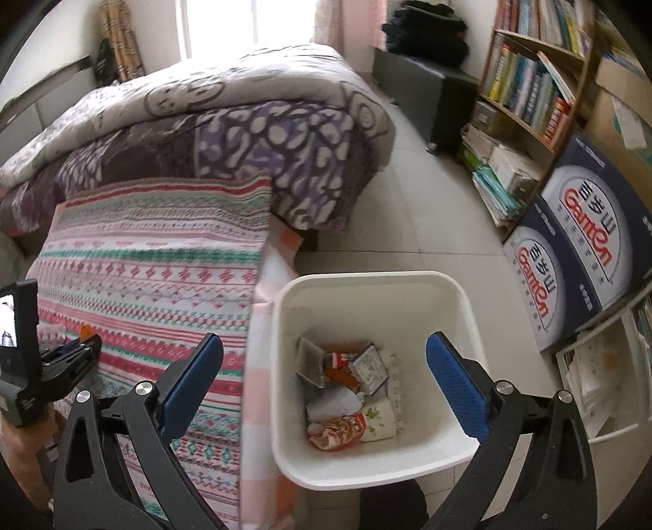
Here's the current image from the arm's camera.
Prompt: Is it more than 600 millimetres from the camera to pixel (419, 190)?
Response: yep

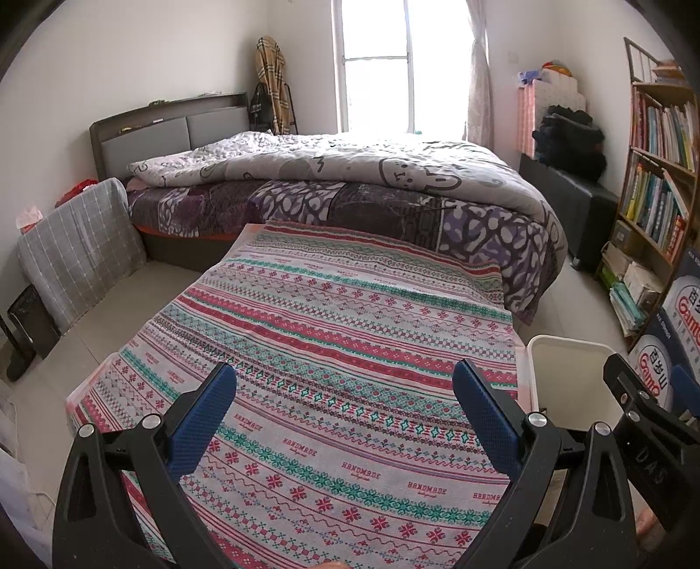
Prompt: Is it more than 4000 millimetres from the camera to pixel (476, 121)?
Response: nope

